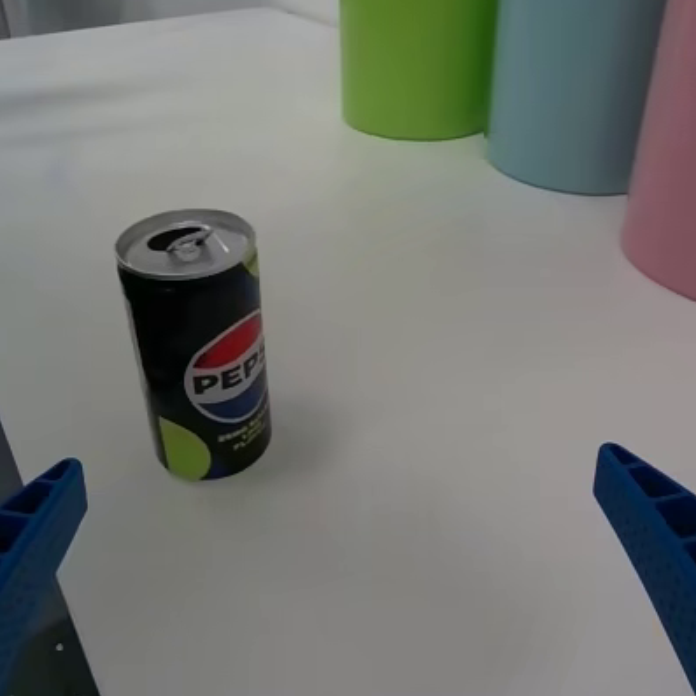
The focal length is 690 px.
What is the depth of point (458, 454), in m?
0.304
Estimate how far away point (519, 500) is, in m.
0.281
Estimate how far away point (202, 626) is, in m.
0.234
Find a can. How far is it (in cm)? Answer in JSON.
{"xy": [193, 297], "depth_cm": 24.2}
